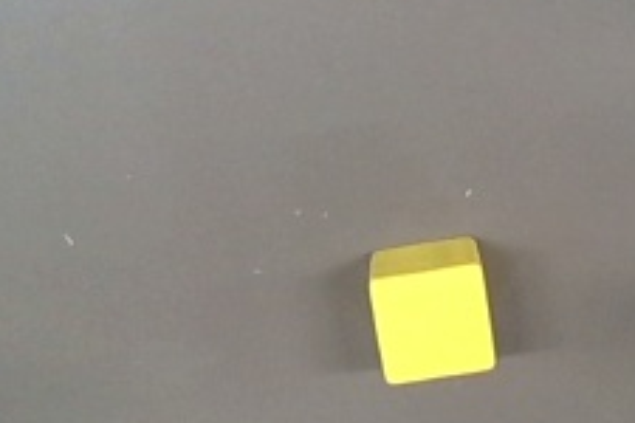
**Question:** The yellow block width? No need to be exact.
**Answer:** I'd say 5 centimetres.

